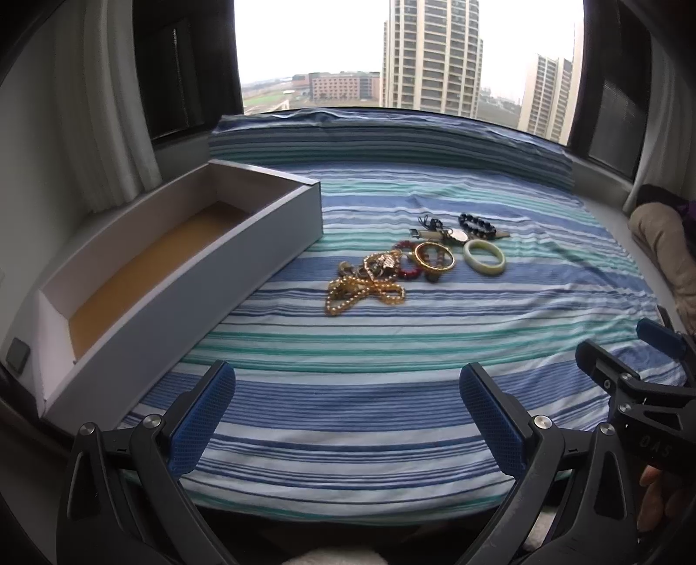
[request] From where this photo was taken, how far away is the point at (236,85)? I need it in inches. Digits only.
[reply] 24.7
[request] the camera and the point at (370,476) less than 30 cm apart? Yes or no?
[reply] Yes.
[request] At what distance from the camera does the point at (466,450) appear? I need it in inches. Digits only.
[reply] 8.2
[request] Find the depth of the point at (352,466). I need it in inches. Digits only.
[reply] 8.1
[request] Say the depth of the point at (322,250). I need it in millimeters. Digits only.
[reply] 416
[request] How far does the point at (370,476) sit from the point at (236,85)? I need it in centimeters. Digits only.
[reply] 99.6
